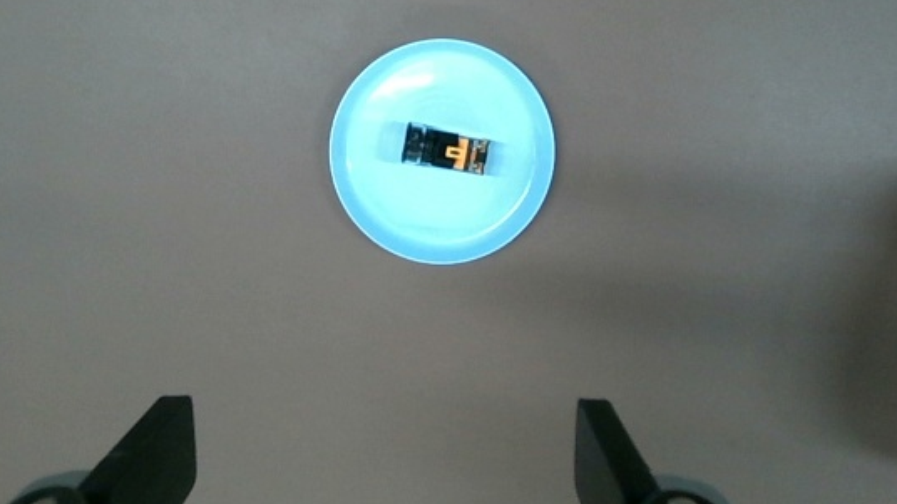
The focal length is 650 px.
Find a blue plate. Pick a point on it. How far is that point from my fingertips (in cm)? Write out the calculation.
Where the fingertips would meet: pixel (384, 435), depth ≈ 16.4 cm
Blue plate: pixel (429, 215), depth ≈ 55.8 cm
Forward = object depth - fingertip depth = 55.8 - 16.4 = 39.4 cm
Right of the fingertips ≈ 1.4 cm
Down from the fingertips ≈ -4.1 cm
Distance = √(forward² + right² + down²) = √(39.4² + 1.4² + (-4.1)²) = 39.6 cm
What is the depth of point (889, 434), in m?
0.554
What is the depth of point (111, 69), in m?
0.567
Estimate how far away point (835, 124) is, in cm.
52.6
